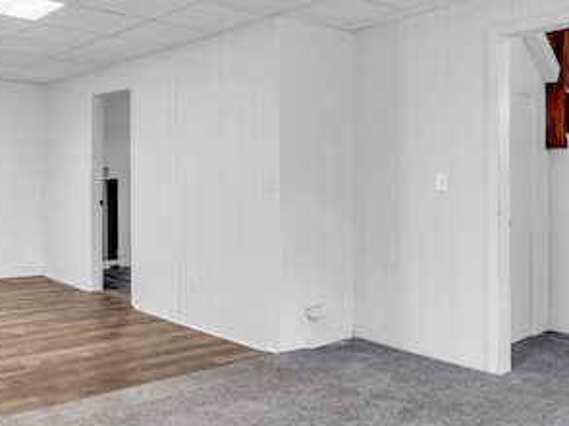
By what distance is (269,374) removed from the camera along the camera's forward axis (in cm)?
409

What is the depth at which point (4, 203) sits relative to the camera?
7366 mm

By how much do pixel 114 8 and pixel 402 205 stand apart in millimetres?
2492

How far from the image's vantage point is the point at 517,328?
5.20 m

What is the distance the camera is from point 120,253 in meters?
8.72

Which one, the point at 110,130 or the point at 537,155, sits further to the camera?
the point at 110,130

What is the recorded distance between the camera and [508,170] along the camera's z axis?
14.1 feet

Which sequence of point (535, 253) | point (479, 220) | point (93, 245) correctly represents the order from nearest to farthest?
point (479, 220)
point (535, 253)
point (93, 245)

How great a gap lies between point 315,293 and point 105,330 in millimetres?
1746

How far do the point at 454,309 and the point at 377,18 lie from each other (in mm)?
2117

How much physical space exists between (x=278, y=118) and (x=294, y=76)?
0.35m

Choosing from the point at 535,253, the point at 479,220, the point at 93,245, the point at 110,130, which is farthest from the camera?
the point at 110,130

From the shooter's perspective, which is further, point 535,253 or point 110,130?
point 110,130

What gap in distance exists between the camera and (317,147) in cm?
485

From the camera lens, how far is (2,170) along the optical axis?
7.34 m

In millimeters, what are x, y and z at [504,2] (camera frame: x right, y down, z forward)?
(1349, -1316, 4143)

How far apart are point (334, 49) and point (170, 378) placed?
2737mm

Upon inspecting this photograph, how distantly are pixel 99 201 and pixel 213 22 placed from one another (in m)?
2.96

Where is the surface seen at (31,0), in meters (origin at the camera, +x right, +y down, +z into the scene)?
(-1.74, -1.46, 4.16)

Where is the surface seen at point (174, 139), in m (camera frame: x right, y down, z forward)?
(-0.99, -0.65, 5.56)

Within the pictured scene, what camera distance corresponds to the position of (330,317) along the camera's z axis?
497 cm

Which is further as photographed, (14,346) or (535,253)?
(535,253)

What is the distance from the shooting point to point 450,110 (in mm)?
4462
